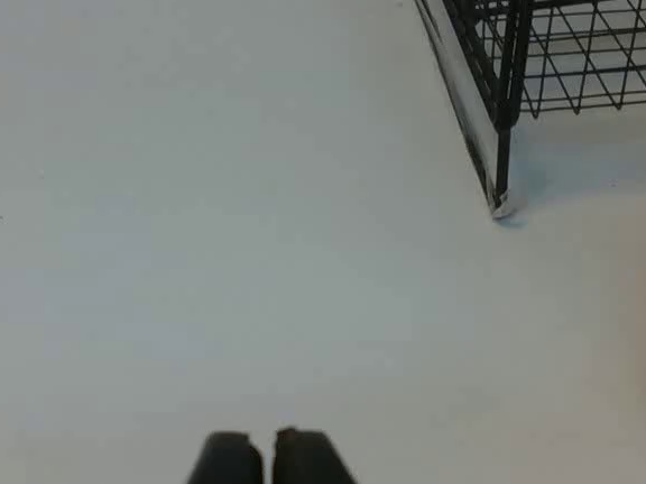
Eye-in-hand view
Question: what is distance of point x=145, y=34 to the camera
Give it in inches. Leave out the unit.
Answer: 18.6

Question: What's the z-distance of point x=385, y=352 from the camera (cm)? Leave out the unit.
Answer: 32.2

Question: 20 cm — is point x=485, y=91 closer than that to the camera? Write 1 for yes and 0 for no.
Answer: 0

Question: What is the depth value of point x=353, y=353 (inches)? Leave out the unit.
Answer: 12.7

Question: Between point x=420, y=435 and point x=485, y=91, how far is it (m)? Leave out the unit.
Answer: 0.125

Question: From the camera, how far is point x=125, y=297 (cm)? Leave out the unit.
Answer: 34.3

